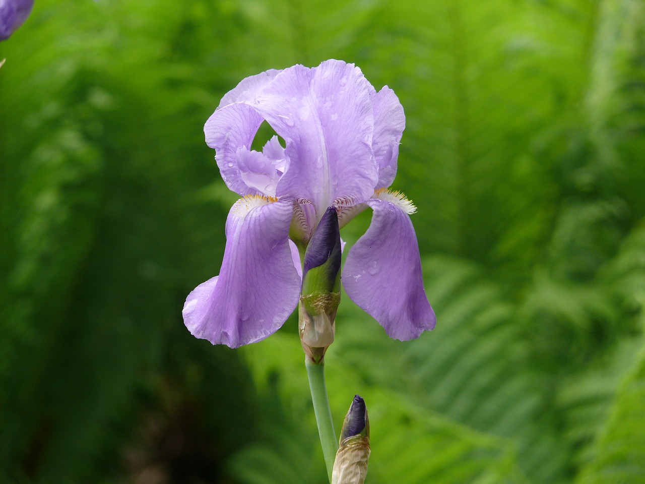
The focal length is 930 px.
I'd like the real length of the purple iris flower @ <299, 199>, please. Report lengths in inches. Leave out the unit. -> 4.1
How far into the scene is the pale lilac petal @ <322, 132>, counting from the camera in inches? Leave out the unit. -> 14.4
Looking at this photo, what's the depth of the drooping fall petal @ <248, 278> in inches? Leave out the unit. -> 13.6
